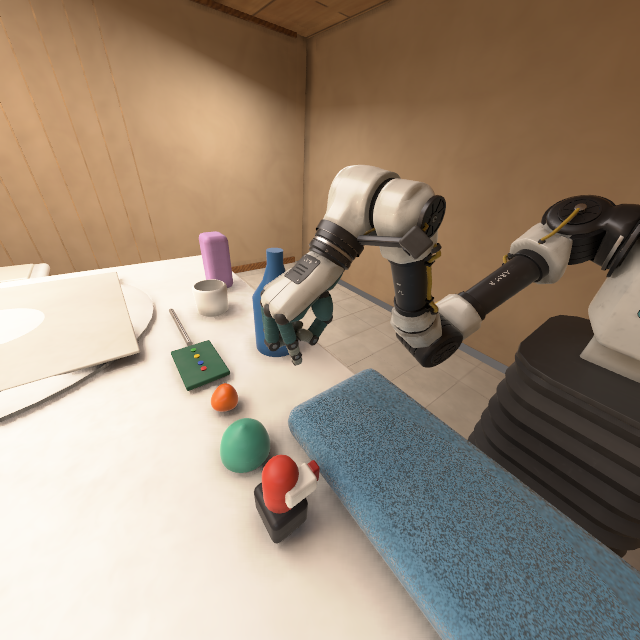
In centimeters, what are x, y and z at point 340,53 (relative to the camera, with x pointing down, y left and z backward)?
(-267.2, -20.6, -263.5)

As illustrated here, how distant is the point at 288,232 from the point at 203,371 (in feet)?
11.63

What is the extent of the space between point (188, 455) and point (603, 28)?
102.26 inches

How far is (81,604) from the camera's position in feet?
0.92

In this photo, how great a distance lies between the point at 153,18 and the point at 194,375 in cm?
325.8

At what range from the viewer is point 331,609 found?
0.29m

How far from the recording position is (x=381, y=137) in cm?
253.4

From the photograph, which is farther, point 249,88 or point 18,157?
point 249,88

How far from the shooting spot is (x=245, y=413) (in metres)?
0.50

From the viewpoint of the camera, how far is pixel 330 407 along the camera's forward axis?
1.478ft

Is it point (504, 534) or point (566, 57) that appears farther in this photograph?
point (566, 57)

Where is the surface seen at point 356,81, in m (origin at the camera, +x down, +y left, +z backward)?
(-2.341, -0.358, -2.580)

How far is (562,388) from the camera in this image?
1.515ft

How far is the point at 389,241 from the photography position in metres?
0.28

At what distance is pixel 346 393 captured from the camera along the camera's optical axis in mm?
480

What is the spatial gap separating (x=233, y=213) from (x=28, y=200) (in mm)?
1750

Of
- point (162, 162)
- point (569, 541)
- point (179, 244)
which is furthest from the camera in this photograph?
point (179, 244)

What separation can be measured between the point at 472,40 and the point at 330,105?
1.52m

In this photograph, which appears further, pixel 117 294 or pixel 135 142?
pixel 135 142

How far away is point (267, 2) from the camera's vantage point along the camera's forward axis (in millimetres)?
2277

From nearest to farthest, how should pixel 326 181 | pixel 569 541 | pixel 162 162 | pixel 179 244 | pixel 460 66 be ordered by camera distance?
pixel 569 541 → pixel 460 66 → pixel 162 162 → pixel 179 244 → pixel 326 181

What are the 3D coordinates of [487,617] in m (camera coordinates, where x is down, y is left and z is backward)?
(0.282, -0.159, -0.249)

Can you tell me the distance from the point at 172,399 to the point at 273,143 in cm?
349.9
